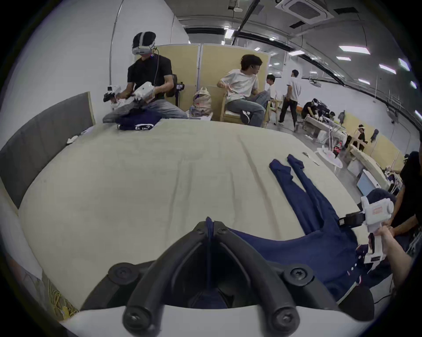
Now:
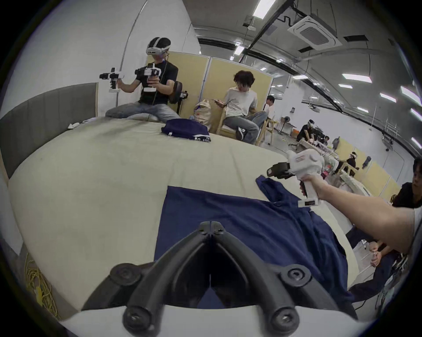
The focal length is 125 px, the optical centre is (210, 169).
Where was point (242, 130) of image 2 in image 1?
[247, 113]
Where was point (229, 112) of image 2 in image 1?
[231, 96]
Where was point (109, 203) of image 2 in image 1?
[118, 214]
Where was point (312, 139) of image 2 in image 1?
[317, 115]
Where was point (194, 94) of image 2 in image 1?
[190, 84]
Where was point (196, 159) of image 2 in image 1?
[203, 151]
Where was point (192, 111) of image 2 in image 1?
[192, 101]
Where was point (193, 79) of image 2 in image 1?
[187, 69]
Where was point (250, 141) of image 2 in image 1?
[257, 123]
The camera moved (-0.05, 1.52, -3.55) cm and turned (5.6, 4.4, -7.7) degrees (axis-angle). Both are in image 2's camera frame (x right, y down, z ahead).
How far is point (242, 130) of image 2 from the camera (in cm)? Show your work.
In image 1: (247, 113)
Lens distortion: too large to triangulate
Depth by eye ≈ 135.2 cm
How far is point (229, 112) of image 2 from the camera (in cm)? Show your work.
In image 1: (231, 96)
Lens distortion: too large to triangulate
Depth by eye ≈ 147.8 cm
